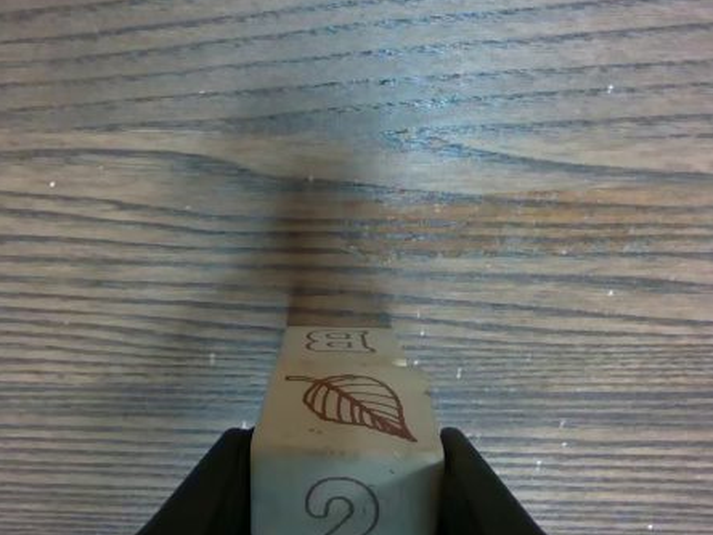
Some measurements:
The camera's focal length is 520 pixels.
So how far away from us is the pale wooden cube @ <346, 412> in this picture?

9.1 centimetres or so.

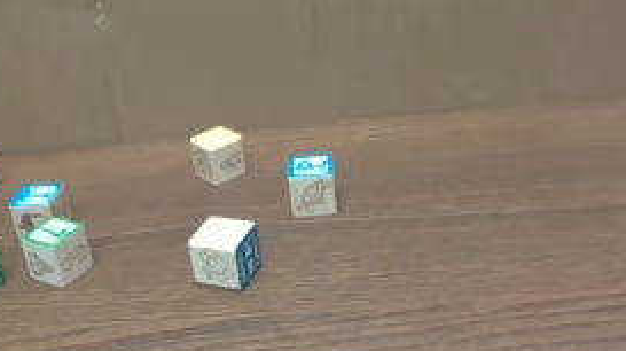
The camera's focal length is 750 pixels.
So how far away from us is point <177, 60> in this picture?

60.2 centimetres or so.

